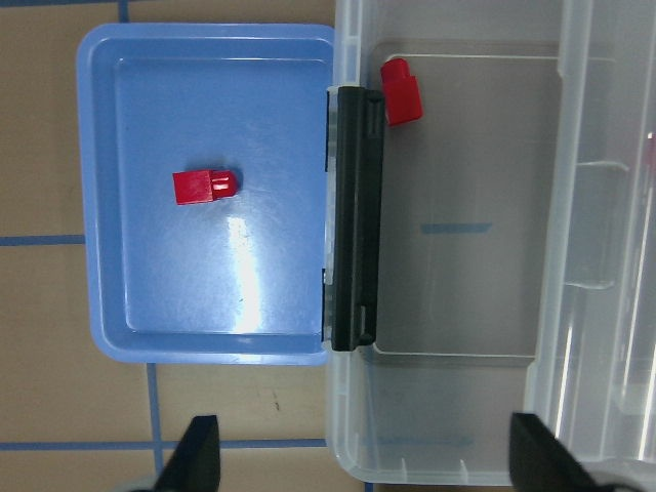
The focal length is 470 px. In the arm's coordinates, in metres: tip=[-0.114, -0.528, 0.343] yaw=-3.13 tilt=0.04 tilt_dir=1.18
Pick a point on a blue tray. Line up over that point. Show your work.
Blue tray: at (206, 282)
Where the gripper would land: (352, 295)
Error right in the image: about -0.151 m
Error up in the image: about -0.029 m (measured parallel to the ground, though from here the point appears above the landing spot)
Image right, in the arm's axes = (cos(yaw), sin(yaw)) = (cos(-3.13), sin(-3.13)) = (-1.000, -0.012)
Image up, in the arm's axes = (-sin(yaw), cos(yaw)) = (0.012, -1.000)
Move = error right * image right + error up * image up = -0.151 * (-1.000, -0.012) + (-0.029) * (0.012, -1.000) = (0.151, 0.031) m
Target = tip + move = (-0.114, -0.528) + (0.151, 0.031) = (0.037, -0.497) m
Length of the move = sqrt(0.151^2 + 0.031^2) = 0.154 m
Lined up to begin with (within 0.02 m)? 0.154 >= 0.02, so no
